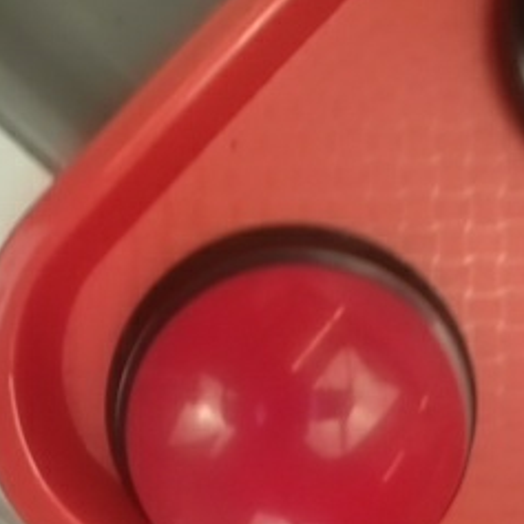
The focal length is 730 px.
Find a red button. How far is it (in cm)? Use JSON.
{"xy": [292, 412], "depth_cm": 13.9}
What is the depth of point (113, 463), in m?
0.174
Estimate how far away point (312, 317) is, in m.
0.140
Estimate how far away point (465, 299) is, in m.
0.176
